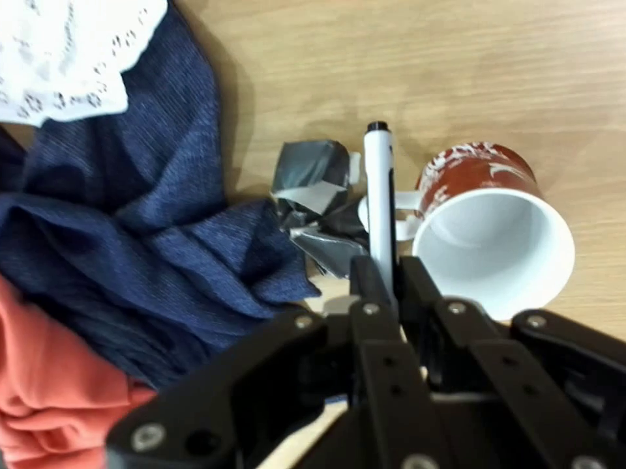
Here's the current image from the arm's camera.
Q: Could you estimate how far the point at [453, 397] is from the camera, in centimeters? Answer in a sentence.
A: The depth of the point at [453, 397] is 9.8 centimeters.
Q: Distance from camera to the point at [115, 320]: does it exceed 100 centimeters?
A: No
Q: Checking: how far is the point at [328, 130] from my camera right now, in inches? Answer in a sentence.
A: The distance from the camera to the point at [328, 130] is 14.6 inches.
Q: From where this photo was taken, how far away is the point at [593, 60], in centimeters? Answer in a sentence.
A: Seen from the camera, the point at [593, 60] lies at a depth of 32.1 centimeters.
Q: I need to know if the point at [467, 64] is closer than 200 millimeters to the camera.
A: No
